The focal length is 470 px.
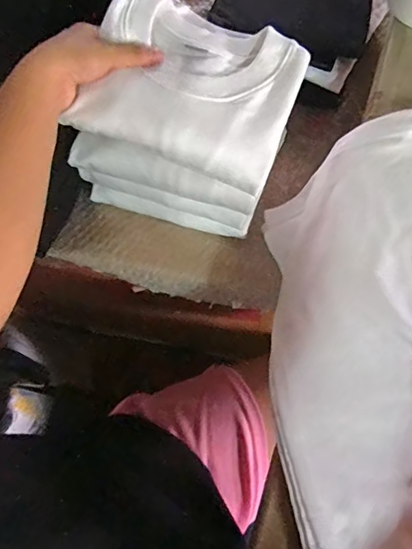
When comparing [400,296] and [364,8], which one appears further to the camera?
[364,8]

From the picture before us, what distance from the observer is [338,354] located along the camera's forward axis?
1.313 ft

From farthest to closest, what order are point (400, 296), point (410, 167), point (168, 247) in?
point (168, 247) > point (410, 167) > point (400, 296)

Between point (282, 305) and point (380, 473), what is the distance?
16.9 centimetres

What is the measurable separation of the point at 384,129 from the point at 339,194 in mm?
88

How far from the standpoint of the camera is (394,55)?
0.536m

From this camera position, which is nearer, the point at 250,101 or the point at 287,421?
the point at 287,421

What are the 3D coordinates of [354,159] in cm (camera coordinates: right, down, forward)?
(15.4, -12.0, 47.5)

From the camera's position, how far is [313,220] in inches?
18.90

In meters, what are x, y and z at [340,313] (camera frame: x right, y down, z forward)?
(0.120, 0.034, 0.413)

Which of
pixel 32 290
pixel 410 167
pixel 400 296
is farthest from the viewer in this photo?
pixel 32 290

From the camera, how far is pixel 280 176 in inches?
23.93

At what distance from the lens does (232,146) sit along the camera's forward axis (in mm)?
440

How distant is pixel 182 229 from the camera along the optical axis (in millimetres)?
582

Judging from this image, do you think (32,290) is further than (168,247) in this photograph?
Yes

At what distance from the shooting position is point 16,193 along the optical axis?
379 mm

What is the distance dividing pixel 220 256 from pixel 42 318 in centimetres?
53.8

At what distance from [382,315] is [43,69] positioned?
0.371 meters

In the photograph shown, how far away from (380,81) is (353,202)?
7.02 inches

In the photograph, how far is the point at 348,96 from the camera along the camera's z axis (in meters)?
0.645

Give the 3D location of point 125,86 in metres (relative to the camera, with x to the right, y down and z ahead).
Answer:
(-0.075, -0.176, 0.436)

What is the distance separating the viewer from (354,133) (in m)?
0.487

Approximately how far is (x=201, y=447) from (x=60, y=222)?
0.322 metres
